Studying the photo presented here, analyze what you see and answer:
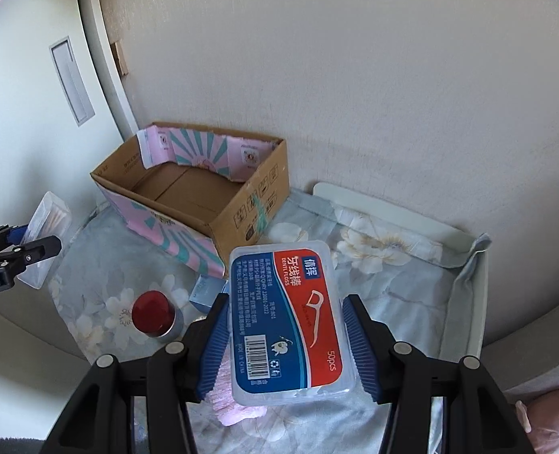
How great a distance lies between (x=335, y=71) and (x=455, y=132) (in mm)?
148

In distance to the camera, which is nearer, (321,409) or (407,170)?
(321,409)

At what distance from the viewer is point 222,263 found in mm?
255

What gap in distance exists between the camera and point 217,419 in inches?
7.30

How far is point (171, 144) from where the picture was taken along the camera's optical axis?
414mm

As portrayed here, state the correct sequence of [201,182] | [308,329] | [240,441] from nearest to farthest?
[308,329] < [240,441] < [201,182]

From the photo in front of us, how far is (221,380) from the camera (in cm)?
19.5

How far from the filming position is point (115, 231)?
1.175 feet

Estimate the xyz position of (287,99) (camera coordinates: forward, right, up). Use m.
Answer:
(0.268, 0.009, 0.152)

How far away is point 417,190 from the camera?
0.282m

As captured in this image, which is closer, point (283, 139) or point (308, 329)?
point (308, 329)

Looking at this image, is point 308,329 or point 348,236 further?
point 348,236

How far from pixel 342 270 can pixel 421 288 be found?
100 millimetres

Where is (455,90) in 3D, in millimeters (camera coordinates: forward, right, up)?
(178, 179, 143)

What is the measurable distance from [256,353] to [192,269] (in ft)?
0.786

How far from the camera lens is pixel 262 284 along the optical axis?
0.379 feet

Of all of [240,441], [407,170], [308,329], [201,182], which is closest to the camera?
[308,329]

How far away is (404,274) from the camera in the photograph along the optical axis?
0.878 feet

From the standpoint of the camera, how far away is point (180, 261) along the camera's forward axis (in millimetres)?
322

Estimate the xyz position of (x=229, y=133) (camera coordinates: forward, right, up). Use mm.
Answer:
(326, -70, 131)

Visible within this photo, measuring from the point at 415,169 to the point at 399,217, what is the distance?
7.3cm

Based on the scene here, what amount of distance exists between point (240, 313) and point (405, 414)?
0.262 ft

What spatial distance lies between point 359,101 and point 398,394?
10.80 inches
